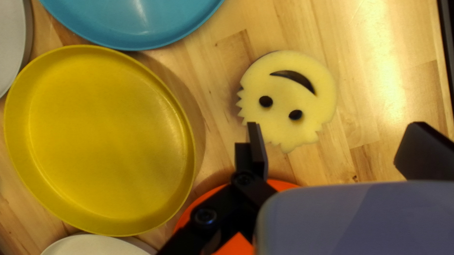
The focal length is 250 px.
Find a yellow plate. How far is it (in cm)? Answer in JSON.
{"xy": [99, 141], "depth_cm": 33.6}
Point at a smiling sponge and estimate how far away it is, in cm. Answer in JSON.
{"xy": [298, 92], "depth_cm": 25.4}
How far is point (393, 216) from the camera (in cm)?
6.8
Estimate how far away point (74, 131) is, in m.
0.335
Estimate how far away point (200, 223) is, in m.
0.091
